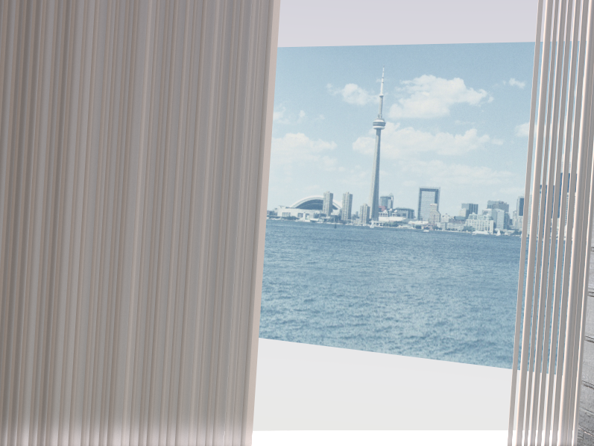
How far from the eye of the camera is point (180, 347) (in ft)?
6.95

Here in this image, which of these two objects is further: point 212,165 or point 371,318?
point 371,318

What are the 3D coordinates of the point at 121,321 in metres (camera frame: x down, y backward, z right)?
(0.31, -2.06, -0.55)

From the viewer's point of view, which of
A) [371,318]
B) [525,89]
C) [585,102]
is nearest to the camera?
[585,102]

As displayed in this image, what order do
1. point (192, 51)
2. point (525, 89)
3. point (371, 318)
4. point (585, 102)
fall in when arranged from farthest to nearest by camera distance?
point (371, 318), point (525, 89), point (585, 102), point (192, 51)

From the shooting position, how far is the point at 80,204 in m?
2.04

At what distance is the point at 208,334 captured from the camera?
6.95 feet

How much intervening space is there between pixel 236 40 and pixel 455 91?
30.0 metres

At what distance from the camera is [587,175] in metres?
2.37

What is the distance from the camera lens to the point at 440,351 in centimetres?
3057

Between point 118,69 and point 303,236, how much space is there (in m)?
30.8

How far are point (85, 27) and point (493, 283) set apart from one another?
29654mm

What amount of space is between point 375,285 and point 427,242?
3.22 meters

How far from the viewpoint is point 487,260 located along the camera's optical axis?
98.5 ft

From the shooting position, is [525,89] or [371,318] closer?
[525,89]

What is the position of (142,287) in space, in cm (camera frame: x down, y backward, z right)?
(20, -206, -48)

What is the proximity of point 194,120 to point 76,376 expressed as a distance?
2.86ft

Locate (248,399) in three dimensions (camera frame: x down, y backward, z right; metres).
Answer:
(0.57, -2.13, -0.16)

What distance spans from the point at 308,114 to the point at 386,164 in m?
4.71

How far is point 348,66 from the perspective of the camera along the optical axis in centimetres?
3226

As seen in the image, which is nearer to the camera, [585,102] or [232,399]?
[232,399]

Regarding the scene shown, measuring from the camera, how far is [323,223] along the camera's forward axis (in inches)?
1280

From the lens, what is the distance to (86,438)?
204 centimetres
